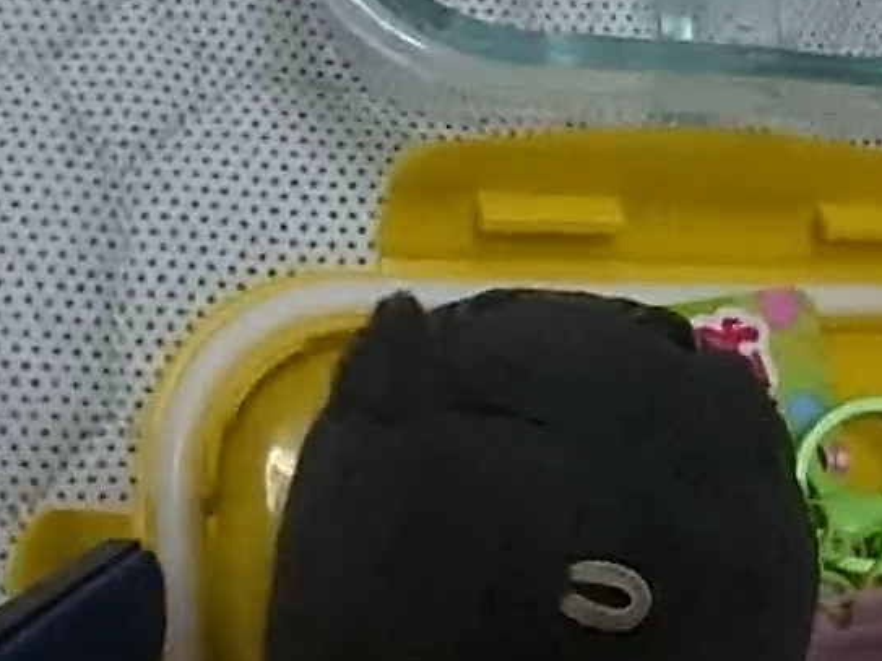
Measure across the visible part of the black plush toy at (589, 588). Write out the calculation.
Actual span ≈ 5.9 cm
Edges: (272, 584), (816, 592)
Span in pixels = √((816 − 272)² + (592 − 584)²) = 544 px
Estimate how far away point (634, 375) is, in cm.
13.1
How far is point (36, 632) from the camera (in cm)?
10.9
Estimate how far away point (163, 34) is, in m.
0.20
